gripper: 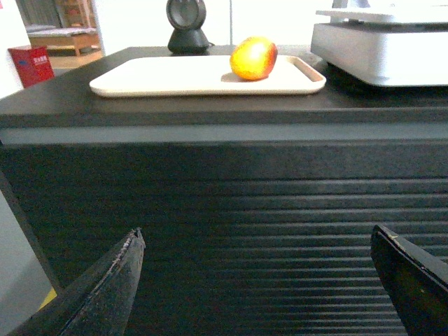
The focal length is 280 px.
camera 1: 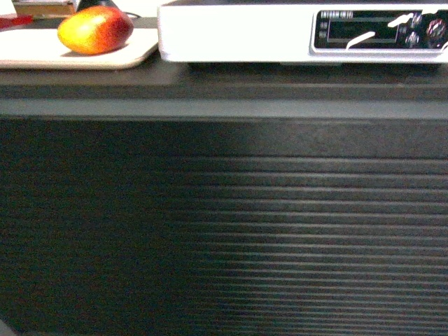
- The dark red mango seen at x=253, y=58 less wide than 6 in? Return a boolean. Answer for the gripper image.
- true
